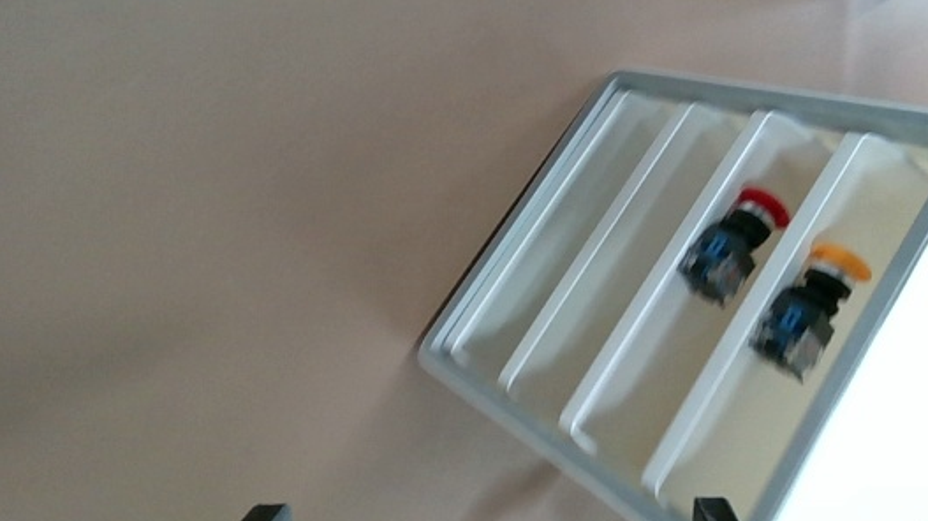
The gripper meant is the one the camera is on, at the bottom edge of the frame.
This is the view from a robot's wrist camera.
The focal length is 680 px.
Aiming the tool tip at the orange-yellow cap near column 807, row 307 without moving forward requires 17 centimeters right and 1 centimeter up.
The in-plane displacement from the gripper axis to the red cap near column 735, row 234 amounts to 14 centimeters right and 5 centimeters up.
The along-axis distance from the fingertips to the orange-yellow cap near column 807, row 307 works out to 24 centimeters.
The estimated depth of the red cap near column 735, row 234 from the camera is 45 centimeters.
